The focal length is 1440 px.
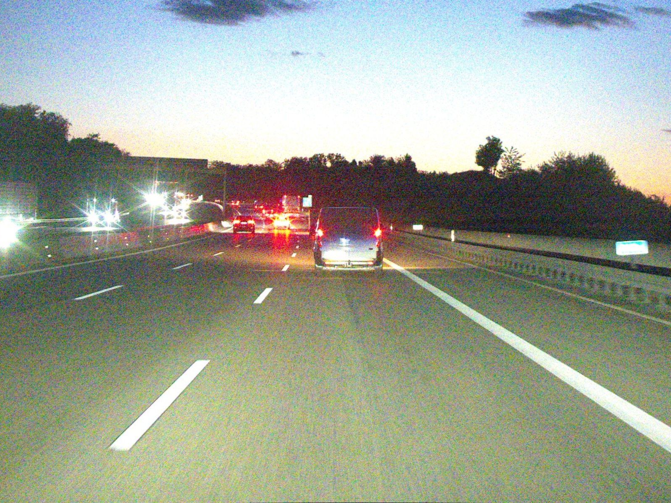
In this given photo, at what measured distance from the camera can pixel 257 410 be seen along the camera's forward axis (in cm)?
1170

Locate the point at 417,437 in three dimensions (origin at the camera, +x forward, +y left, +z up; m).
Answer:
(10.43, -0.59, -1.34)

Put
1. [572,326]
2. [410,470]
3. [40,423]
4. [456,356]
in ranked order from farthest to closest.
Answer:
1. [572,326]
2. [456,356]
3. [40,423]
4. [410,470]

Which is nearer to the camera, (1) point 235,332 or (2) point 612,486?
(2) point 612,486

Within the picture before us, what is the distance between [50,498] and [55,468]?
923mm

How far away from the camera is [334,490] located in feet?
27.3

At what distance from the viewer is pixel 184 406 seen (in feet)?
39.2

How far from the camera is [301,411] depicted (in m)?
11.8

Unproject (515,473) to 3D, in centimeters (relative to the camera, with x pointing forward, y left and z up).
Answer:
(892, -112, -137)

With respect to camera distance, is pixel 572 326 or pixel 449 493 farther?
pixel 572 326

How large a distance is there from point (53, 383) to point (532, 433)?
501cm

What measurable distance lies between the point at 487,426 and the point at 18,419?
3.62m

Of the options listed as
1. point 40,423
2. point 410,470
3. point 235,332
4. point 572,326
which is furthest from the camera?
point 572,326

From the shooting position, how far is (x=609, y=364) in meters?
16.0

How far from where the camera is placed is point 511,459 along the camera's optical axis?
9444 mm

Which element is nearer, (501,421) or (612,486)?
(612,486)

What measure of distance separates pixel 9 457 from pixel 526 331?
40.1 ft

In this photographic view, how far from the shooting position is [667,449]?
990 centimetres

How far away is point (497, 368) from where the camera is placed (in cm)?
1533

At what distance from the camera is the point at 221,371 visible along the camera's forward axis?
14867 millimetres

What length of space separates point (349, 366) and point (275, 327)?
530 cm

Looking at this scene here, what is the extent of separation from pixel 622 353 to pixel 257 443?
8249mm

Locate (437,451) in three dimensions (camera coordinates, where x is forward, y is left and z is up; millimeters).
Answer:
(9742, -694, -1349)
